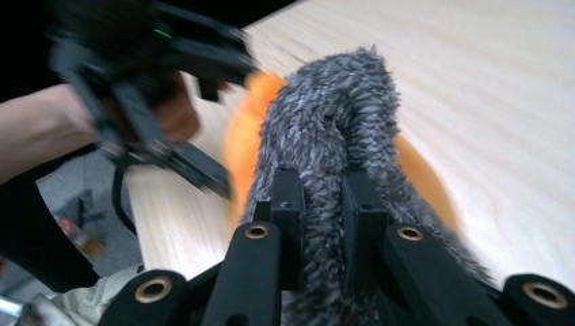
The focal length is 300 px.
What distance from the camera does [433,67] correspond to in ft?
1.08

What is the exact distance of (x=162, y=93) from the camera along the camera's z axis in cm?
20.8

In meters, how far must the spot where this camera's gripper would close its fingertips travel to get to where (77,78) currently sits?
0.13

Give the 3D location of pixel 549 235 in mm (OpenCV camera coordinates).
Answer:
(171, 47, 191)

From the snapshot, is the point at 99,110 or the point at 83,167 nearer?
the point at 99,110

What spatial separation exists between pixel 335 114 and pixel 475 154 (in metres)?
0.21

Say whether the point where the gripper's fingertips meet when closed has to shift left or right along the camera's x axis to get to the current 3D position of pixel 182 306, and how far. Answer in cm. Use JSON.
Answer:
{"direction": "left", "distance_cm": 2.8}

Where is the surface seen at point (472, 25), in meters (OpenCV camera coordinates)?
(0.231, -0.172, 0.365)

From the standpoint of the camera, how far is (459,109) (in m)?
0.28

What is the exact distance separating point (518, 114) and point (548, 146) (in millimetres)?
39

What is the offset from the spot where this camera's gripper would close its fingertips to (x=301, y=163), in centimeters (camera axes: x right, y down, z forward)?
(-0.5, -0.6, -2.8)

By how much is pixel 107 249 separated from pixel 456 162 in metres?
1.27

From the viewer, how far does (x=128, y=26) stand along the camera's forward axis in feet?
0.54

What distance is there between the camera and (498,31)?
0.34 metres

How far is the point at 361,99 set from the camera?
8.7 centimetres

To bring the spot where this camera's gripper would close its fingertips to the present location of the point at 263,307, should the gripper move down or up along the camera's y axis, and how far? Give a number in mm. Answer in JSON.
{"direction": "down", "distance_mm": 16}

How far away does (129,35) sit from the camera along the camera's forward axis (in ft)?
0.55

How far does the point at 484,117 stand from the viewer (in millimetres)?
266

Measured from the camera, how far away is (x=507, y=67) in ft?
0.99

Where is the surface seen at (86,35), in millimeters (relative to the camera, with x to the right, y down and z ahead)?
(-104, -65, 151)

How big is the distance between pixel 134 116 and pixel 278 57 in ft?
1.00

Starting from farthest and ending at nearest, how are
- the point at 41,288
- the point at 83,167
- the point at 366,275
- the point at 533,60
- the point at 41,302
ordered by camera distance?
the point at 83,167 > the point at 41,288 > the point at 41,302 > the point at 533,60 > the point at 366,275

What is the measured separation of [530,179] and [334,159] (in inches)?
8.43

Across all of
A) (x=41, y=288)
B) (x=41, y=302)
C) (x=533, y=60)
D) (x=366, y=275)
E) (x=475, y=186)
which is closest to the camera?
(x=366, y=275)

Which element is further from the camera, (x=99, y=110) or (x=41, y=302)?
(x=41, y=302)

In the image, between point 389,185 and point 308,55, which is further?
point 308,55

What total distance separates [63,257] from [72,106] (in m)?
0.30
